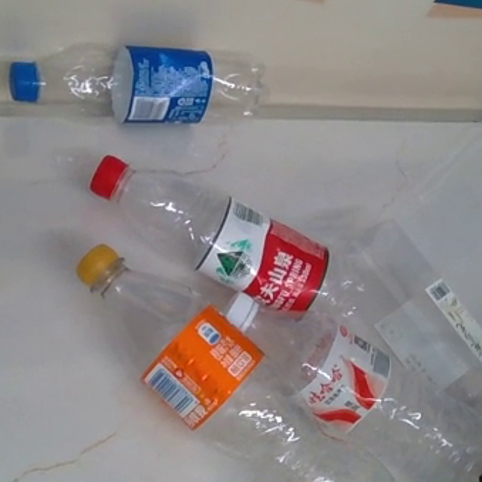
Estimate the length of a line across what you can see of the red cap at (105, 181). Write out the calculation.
Physical span ~ 3.1 cm
Edges: (98, 195), (117, 158)
Apparent span = sqrt((117 - 98)**2 + (195 - 158)**2) = 42 px
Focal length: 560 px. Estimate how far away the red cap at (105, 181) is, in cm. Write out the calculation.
Distance from the camera = focal length * physical span / apparent span = 560 * 3.1 / 42 = 41.3 cm
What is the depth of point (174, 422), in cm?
38.8
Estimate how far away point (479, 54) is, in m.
0.658
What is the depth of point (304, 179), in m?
0.554
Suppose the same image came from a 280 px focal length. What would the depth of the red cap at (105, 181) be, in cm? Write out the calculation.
Distance from the camera = focal length * physical span / apparent span = 280 * 3.1 / 42 = 20.7 cm
